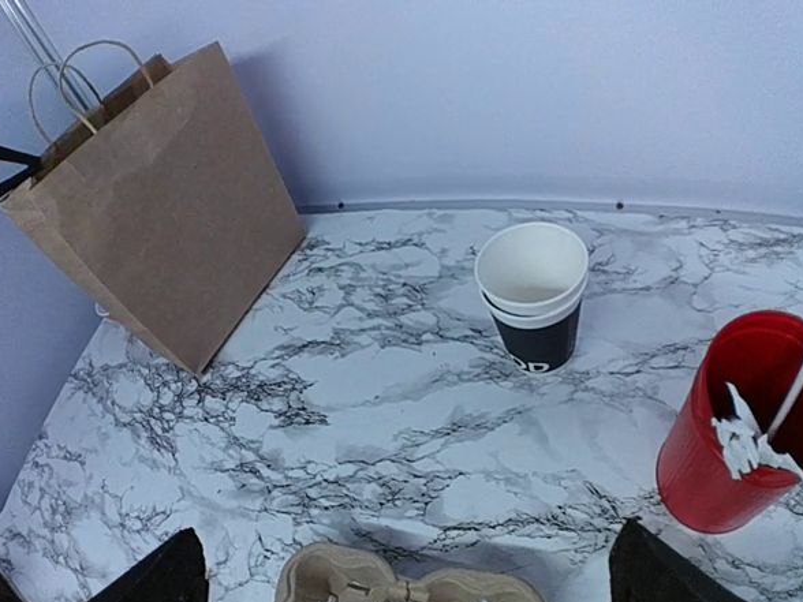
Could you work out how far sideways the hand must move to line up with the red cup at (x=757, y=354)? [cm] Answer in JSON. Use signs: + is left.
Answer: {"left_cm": -23.6}
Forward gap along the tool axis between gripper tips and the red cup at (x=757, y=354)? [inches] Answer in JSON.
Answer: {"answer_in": 6.2}
